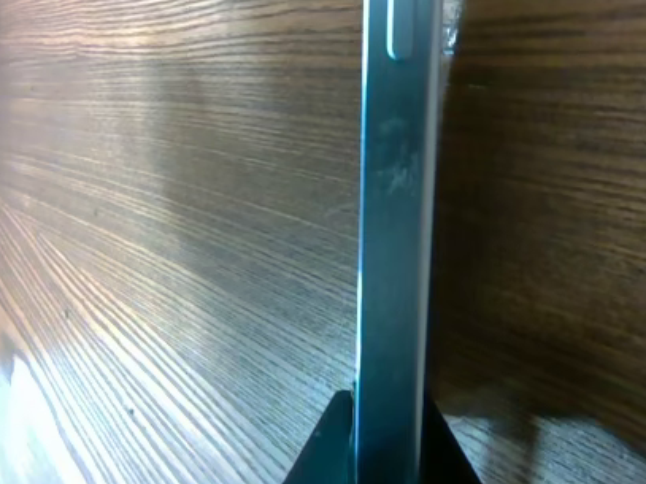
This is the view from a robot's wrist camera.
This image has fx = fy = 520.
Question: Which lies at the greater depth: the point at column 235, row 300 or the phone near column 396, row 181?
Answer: point at column 235, row 300

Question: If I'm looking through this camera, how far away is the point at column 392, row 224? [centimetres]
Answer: 7.0

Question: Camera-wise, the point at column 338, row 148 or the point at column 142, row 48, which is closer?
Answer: point at column 338, row 148

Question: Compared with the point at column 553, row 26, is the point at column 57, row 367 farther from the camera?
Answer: yes

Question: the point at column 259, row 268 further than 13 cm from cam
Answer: yes

